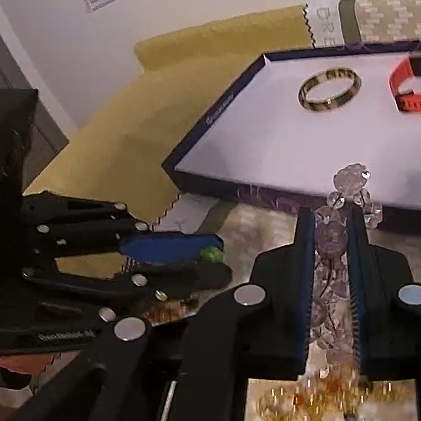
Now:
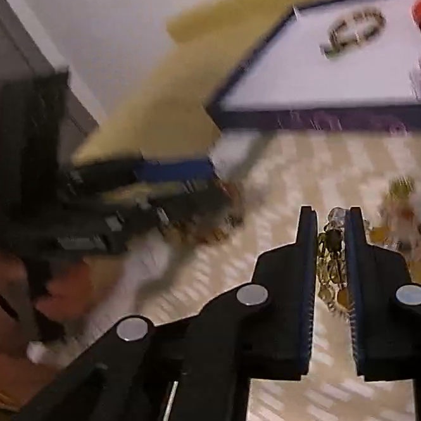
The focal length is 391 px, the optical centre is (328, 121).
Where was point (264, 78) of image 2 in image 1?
[227, 137]
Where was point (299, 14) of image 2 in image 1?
[270, 64]
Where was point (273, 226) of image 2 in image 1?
hidden
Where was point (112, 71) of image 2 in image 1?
[79, 83]
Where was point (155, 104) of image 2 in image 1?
[115, 139]
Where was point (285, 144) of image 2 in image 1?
[245, 219]
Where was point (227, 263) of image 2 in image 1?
hidden
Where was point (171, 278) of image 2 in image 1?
hidden
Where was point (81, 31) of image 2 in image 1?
[51, 39]
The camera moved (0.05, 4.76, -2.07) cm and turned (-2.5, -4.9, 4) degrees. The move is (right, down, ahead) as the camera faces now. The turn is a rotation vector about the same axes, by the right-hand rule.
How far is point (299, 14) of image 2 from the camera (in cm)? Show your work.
In image 1: (270, 64)
Lens distortion: small
Corrected for the turn = (270, 64) rotated by (2.5, 4.9, -4) degrees = (299, 50)
Shift in y = 50 - 14 = 36 px
Pixels from centre = 50 - 121 = -71 px
Depth = (focal length * move down - pixels from centre * move ahead) / shift = (391 * 4.76 - (-71) * (-2.07)) / 36 = (1861.16 - 146.97) / 36 = 1714.19 / 36 = 47.6 cm
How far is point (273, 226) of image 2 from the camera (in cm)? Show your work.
In image 1: hidden, so can't triangulate
Depth by eye ~ 25.5 cm
